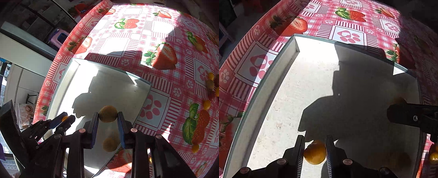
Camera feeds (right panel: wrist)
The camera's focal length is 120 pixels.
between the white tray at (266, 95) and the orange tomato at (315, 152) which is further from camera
The white tray is further away.

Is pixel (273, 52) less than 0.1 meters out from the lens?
No.

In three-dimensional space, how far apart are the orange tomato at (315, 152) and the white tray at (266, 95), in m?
Straight line: 0.094 meters.

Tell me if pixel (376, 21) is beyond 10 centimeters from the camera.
Yes.

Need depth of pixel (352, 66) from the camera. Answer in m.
About 0.187 meters from the camera.

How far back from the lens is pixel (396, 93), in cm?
The depth is 17.4 centimeters.

